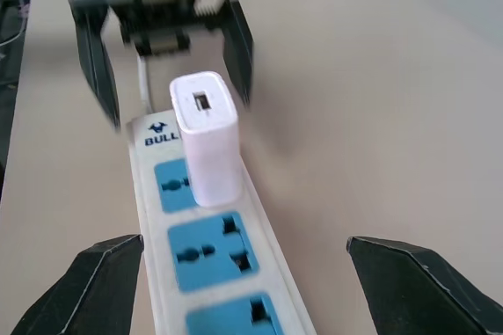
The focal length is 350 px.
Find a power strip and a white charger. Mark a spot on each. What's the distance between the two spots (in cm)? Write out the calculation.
Power strip: pixel (197, 285), depth ≈ 13.8 cm
White charger: pixel (202, 103), depth ≈ 13.7 cm
Offset across the image ≈ 7.2 cm
Depth offset = 13.8 - 13.7 = 0.1 cm
Distance = sqrt(offset across the image^2 + depth offset^2) = sqrt(7.2^2 + 0.1^2) = 7.2 cm
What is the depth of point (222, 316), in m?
0.129
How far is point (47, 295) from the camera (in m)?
0.065
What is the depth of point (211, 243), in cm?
14.9
